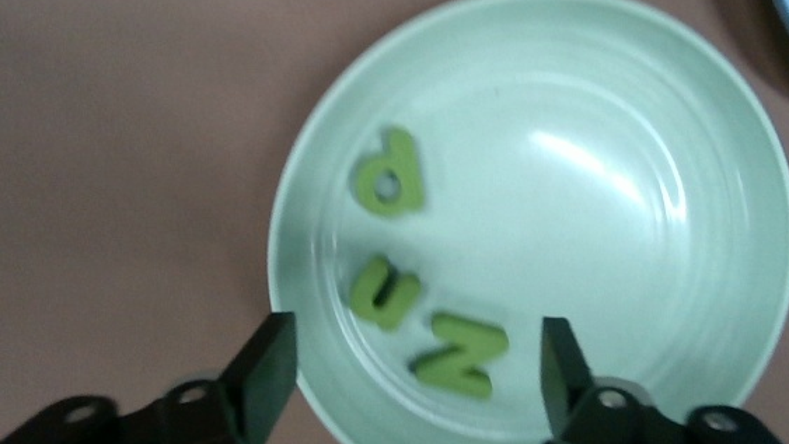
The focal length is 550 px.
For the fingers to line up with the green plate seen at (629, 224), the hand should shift 8 centimeters to the right.
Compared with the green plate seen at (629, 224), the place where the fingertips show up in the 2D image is lower.
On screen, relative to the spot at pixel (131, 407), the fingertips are higher.
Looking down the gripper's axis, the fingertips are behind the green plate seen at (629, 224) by 6 centimeters.
